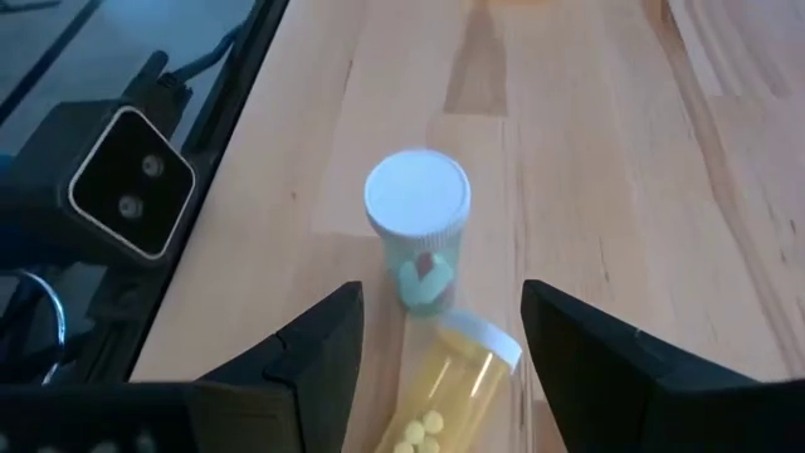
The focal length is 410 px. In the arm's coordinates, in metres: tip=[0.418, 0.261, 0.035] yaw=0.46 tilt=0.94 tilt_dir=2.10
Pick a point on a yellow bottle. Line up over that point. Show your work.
Yellow bottle: pixel (473, 354)
Where the gripper would land: (450, 317)
Gap right in the picture: about 0.006 m
Gap up in the picture: about -0.010 m
Picture right, in the arm's axes = (cos(yaw), sin(yaw)) = (cos(0.46), sin(0.46)) = (0.896, 0.444)
Picture up, in the arm's axes = (-sin(yaw), cos(yaw)) = (-0.444, 0.896)
Move = gap right * picture right + gap up * picture up = 0.006 * (0.896, 0.444) + (-0.010) * (-0.444, 0.896) = (0.010, -0.006) m
New position = tip + move = (0.418, 0.261) + (0.010, -0.006) = (0.428, 0.255) m
Distance to move = sqrt(0.010^2 + (-0.006)^2) = 0.012 m
Lined up before moving (within 0.02 m)? 0.012 < 0.02, so yes
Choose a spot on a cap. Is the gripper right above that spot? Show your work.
Cap: pixel (418, 195)
Where the gripper would land: (450, 317)
Gap right in the picture: about -0.007 m
Gap up in the picture: about 0.018 m
Picture right, in the arm's axes = (cos(yaw), sin(yaw)) = (cos(0.46), sin(0.46)) = (0.896, 0.444)
Picture up, in the arm's axes = (-sin(yaw), cos(yaw)) = (-0.444, 0.896)
Move = gap right * picture right + gap up * picture up = -0.007 * (0.896, 0.444) + 0.018 * (-0.444, 0.896) = (-0.014, 0.013) m
New position = tip + move = (0.418, 0.261) + (-0.014, 0.013) = (0.404, 0.274) m
Distance to move = sqrt((-0.014)^2 + 0.013^2) = 0.019 m
Lined up (within 0.02 m)? 0.019 < 0.02, so yes
